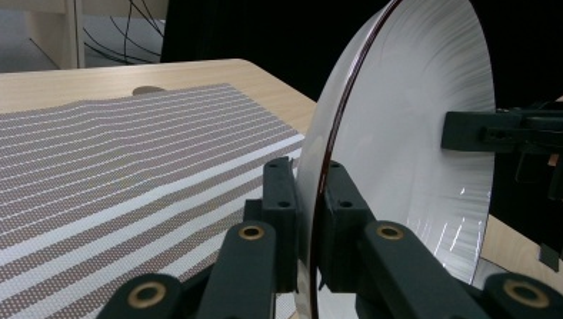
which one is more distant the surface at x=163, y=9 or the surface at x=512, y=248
the surface at x=163, y=9
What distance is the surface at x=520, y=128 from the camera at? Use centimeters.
about 18.7 cm
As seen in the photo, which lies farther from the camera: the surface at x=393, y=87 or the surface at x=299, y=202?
the surface at x=393, y=87
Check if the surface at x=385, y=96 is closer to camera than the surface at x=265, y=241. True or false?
false
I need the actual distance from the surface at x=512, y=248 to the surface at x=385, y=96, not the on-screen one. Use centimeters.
about 35.1 cm
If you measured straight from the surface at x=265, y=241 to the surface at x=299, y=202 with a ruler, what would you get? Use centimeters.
about 2.6 cm
